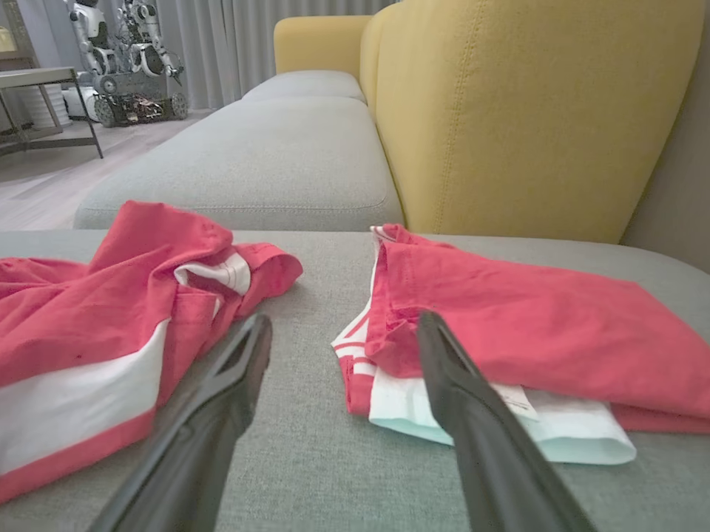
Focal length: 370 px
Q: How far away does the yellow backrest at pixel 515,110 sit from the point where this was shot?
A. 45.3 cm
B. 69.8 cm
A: A
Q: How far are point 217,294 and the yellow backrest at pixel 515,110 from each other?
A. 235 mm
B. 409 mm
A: B
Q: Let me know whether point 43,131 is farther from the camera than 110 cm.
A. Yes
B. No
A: A
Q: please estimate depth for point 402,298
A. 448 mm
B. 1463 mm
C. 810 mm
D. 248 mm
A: D
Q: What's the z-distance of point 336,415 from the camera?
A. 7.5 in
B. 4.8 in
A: A
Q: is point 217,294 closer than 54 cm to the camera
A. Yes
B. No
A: A
